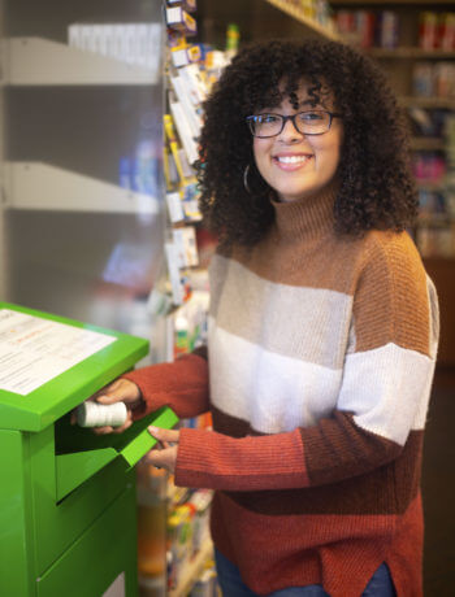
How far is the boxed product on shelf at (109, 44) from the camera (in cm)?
170.5
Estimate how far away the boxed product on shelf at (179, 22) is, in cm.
158.3
